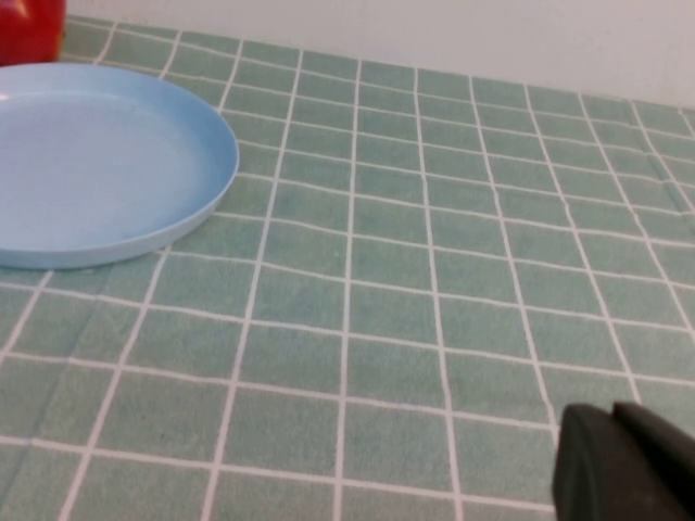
Operator: Which object, point column 217, row 207 or point column 244, row 305, has more distance to the camera?
Robot: Point column 217, row 207 lies farther out.
Operator: What's the camera's distance to point column 484, row 360 (metres)?
Robot: 0.350 meters or so.
Operator: Using depth, how far is point column 484, row 360 from point column 217, row 207 (metres)?
Robot: I'd say 0.181 meters.
Operator: What is the Euclidean distance between point column 244, row 305 and point column 50, row 195 (metres)?
Robot: Just about 0.132 meters.
Operator: What's nearer the camera in this picture, point column 358, row 405 or point column 24, row 192?
Robot: The closer one is point column 358, row 405.
Operator: How far from the camera would you say point column 444, row 378 is (metres)?
Robot: Close to 0.337 meters.
